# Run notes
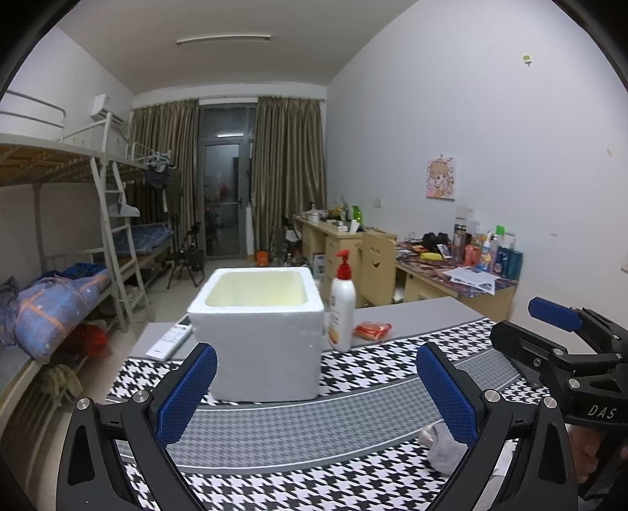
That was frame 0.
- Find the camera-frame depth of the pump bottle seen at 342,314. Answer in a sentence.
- The pump bottle seen at 342,314 has a depth from the camera of 0.441 m.
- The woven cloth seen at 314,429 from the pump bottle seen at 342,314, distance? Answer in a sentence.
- The woven cloth seen at 314,429 and the pump bottle seen at 342,314 are 0.214 m apart.
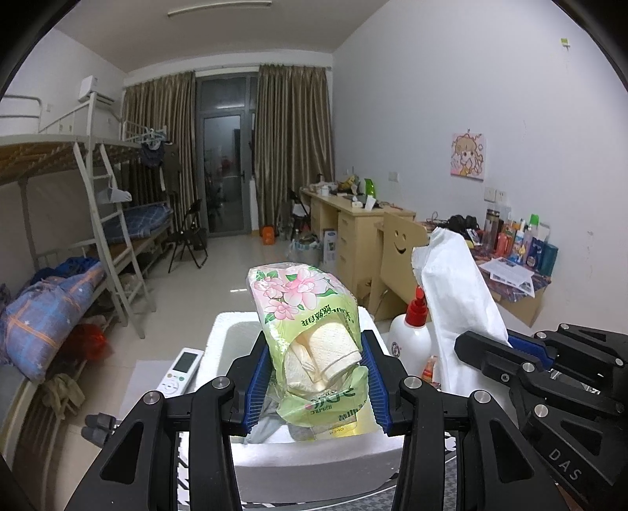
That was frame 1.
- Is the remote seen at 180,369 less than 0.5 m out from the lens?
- Yep
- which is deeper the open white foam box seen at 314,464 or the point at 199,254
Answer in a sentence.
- Of the open white foam box seen at 314,464 and the point at 199,254, the one with the larger depth is the point at 199,254.
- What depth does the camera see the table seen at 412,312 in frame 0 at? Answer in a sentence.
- The distance between the lens and the table seen at 412,312 in frame 0 is 0.633 m.
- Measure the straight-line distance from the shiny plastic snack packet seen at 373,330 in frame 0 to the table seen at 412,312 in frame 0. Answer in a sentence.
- The direct distance between the shiny plastic snack packet seen at 373,330 in frame 0 and the table seen at 412,312 in frame 0 works out to 0.191 m.
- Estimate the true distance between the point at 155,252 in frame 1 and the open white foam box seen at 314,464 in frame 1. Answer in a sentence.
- The estimated distance from the open white foam box seen at 314,464 in frame 1 to the point at 155,252 in frame 1 is 3.201 m.
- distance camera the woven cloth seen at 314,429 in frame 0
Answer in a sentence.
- From the lens, the woven cloth seen at 314,429 in frame 0 is about 0.286 m away.
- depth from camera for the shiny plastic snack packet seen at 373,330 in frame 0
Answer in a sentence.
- The scene depth at the shiny plastic snack packet seen at 373,330 in frame 0 is 0.508 m.
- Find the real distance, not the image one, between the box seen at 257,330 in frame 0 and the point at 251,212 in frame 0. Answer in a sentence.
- The distance of the box seen at 257,330 in frame 0 from the point at 251,212 in frame 0 is about 3.752 m.
